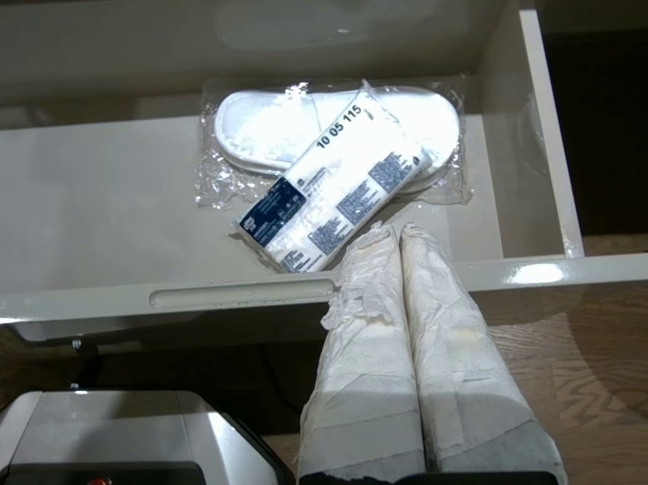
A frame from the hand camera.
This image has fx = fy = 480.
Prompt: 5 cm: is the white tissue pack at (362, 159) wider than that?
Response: yes

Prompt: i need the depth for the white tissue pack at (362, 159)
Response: The depth is 48.8 cm.

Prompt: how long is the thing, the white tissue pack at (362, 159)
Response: It measures roughly 19.0 cm.

